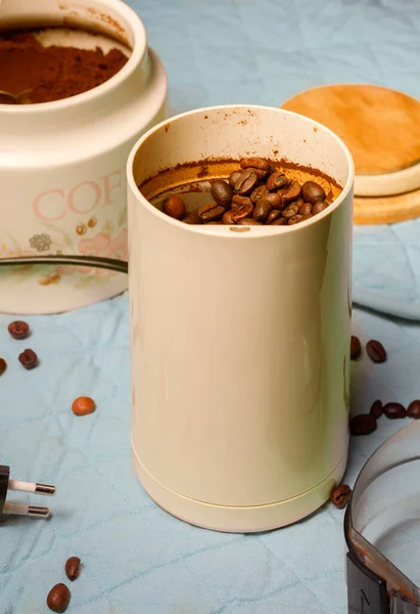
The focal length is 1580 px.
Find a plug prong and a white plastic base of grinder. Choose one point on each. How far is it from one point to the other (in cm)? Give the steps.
Plug prong: pixel (32, 487), depth ≈ 61.3 cm
White plastic base of grinder: pixel (239, 513), depth ≈ 60.6 cm
Difference in the image plane ≈ 8.1 cm
Depth difference = 61.3 - 60.6 = 0.7 cm
Distance = √(difference in the image plane² + depth difference²) = √(8.1² + 0.7²) = 8.1 cm
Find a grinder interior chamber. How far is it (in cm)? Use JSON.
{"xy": [214, 170], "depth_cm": 61.8}
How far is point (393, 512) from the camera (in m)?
0.61
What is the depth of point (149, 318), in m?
0.57
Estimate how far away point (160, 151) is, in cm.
59.8
